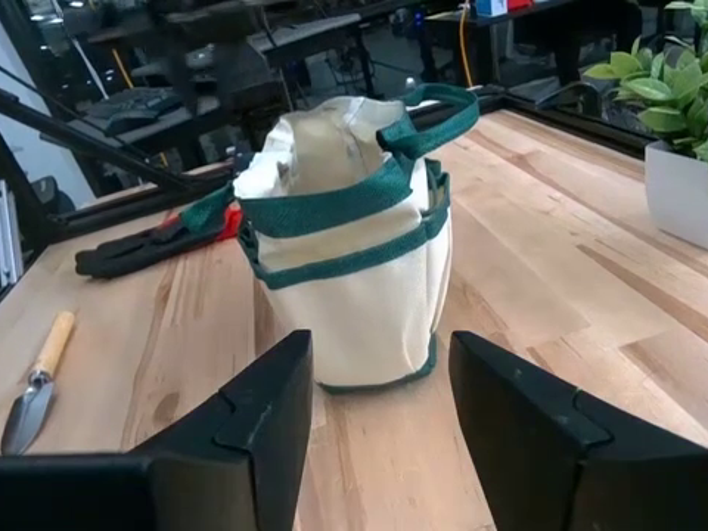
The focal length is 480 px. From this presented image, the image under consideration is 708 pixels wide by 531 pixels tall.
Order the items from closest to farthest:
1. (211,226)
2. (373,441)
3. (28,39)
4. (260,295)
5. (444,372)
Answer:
(373,441)
(444,372)
(260,295)
(211,226)
(28,39)

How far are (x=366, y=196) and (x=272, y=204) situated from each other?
0.143 feet

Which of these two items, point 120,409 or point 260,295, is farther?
point 260,295

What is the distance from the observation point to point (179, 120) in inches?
42.82

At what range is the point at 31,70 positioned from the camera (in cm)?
297.0

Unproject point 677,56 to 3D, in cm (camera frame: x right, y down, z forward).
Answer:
(21.5, -13.9, 32.1)

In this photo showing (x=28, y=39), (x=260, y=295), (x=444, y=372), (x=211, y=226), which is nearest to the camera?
(x=444, y=372)

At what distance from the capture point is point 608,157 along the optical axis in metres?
0.52

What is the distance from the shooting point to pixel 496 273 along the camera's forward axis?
15.05 inches

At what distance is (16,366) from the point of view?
438 millimetres

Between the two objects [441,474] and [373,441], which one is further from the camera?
[373,441]

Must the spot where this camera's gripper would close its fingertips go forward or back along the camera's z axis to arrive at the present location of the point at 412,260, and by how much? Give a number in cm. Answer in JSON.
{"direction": "forward", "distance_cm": 12.3}

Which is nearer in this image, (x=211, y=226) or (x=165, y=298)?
(x=165, y=298)

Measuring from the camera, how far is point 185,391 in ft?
1.15

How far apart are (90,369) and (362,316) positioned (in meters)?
0.29

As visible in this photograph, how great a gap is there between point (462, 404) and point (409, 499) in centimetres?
16.4

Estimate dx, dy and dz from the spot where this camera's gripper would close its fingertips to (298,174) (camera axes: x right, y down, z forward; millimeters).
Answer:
(-37, -66, 138)

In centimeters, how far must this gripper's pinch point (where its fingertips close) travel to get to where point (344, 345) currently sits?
15.6

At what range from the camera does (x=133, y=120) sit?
1.07m

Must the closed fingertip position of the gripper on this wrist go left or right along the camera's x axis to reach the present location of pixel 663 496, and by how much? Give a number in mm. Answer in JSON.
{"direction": "right", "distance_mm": 22}

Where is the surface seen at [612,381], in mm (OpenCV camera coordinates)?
(145, 65, 269)

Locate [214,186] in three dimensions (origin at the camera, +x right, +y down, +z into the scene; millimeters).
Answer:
(-216, -122, 736)

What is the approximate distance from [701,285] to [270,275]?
281 millimetres

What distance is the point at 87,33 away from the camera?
15.42 inches

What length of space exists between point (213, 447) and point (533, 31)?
11.275 ft

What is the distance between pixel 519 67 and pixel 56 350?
3434mm

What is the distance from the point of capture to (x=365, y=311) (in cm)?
24.6
